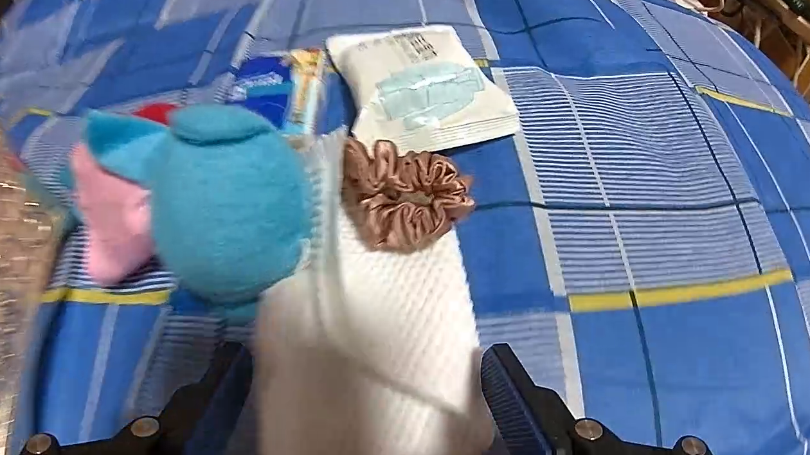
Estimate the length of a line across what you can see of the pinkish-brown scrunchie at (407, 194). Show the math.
Physical size ≈ 3.8 cm
Edges: (403, 253), (411, 151)
Size in the image = √((411 − 403)² + (253 − 151)²) = 102 px
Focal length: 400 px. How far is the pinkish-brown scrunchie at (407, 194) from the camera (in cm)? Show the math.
Distance = focal length × physical size ÷ size in the image = 400 × 3.8 ÷ 102 = 14.9 cm
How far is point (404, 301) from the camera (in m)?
0.138
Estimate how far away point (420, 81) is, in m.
0.171
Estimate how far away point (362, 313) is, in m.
0.134
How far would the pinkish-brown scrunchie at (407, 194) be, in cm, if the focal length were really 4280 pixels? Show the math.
Distance = focal length × physical size ÷ size in the image = 4280 × 3.8 ÷ 102 = 159.5 cm
